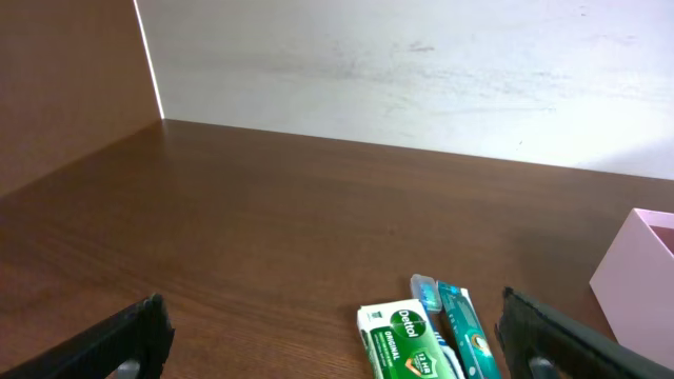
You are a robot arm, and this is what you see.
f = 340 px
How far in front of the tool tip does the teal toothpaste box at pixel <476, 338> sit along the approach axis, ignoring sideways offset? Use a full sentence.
The approach depth from the fingertips to the teal toothpaste box at pixel <476, 338> is about 4.5 in.

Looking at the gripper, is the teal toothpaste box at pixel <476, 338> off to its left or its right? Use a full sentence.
The lateral correction needed for the teal toothpaste box at pixel <476, 338> is to the right.

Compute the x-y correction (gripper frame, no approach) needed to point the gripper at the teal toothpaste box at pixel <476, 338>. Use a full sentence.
In the gripper's own frame, pointing the fingers straight at the teal toothpaste box at pixel <476, 338> calls for a shift of 4.2 in right and 5.8 in down.

